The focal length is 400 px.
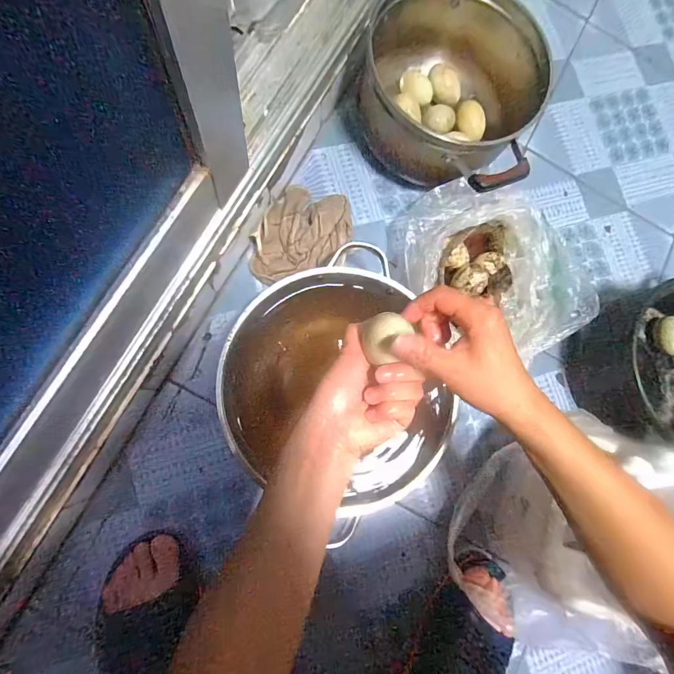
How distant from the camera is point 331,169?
0.611 meters

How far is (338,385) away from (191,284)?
0.257m

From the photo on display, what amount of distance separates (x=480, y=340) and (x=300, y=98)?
40.8cm

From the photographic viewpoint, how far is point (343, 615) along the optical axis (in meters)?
0.495

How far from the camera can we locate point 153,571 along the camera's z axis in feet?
1.550

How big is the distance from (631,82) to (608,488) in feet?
2.563

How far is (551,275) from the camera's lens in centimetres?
54.8

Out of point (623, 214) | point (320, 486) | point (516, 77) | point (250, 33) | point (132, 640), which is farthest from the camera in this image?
point (623, 214)

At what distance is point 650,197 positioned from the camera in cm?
68.2

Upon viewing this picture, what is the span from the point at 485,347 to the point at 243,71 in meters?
0.462

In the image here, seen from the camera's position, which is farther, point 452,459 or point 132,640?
point 452,459

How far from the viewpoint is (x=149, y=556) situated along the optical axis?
477 millimetres

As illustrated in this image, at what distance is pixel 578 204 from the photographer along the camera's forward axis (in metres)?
0.661

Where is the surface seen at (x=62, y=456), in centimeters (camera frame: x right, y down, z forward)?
(-27.8, 12.1, 40.1)

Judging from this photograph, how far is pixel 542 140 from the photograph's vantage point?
2.200ft

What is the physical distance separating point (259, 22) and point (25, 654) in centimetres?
78.5

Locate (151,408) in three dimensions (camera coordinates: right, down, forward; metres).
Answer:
(-0.248, 0.095, 0.527)

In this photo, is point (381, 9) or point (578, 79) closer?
point (381, 9)

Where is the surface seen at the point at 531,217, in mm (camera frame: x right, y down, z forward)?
(265, -163, 538)

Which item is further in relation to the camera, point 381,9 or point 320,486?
point 381,9

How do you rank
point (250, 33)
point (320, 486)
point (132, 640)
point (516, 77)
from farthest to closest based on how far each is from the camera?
point (516, 77), point (250, 33), point (132, 640), point (320, 486)

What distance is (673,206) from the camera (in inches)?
27.08

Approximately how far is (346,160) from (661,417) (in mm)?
636
